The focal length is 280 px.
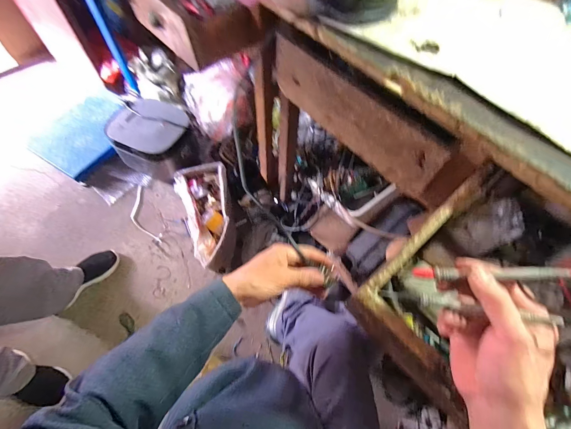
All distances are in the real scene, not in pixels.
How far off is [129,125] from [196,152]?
273mm

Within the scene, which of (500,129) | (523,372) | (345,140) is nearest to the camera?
(523,372)

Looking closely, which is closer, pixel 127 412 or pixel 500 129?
pixel 127 412

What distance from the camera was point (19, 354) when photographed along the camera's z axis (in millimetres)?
846

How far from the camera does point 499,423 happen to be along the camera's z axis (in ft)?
0.772

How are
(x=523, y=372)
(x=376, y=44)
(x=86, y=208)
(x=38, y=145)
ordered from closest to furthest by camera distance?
1. (x=523, y=372)
2. (x=376, y=44)
3. (x=86, y=208)
4. (x=38, y=145)

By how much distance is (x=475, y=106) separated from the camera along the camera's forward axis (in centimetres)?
36.3

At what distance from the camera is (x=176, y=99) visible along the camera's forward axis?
125.5cm

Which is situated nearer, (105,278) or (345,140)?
(345,140)

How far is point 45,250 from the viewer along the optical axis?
1.126m

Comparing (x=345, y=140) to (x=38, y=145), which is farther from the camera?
(x=38, y=145)

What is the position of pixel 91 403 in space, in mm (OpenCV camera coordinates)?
(-206, 200, 298)

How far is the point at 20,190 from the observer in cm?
120.6

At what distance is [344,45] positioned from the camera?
43.1 centimetres

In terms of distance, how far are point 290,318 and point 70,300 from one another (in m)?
0.779

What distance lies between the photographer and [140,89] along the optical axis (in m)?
1.369

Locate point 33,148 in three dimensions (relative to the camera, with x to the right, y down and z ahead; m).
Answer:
(-1.209, -0.316, 1.349)

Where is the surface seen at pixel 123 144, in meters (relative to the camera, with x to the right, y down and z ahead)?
(-0.676, -0.294, 1.173)

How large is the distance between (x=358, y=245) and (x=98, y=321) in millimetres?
935

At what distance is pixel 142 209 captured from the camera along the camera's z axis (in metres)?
1.189

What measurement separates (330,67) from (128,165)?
1.088 m

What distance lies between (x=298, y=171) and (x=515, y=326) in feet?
2.763

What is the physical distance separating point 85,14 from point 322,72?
4.609 feet
